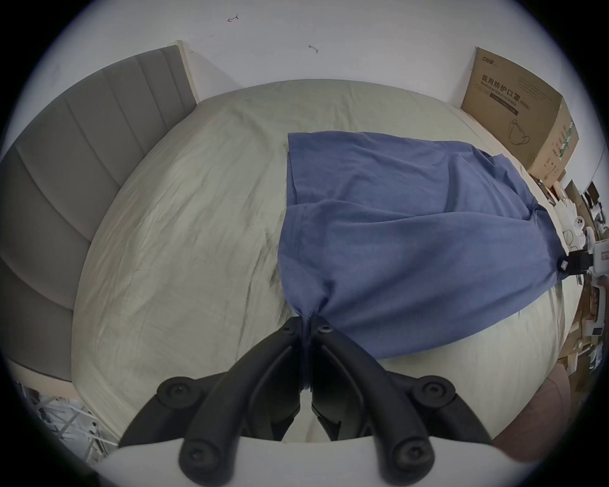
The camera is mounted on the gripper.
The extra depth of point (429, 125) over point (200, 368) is 21.6 cm.
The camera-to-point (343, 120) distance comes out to 32.0 cm.
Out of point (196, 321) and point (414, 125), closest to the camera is point (196, 321).
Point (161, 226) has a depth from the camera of 20.3 cm.
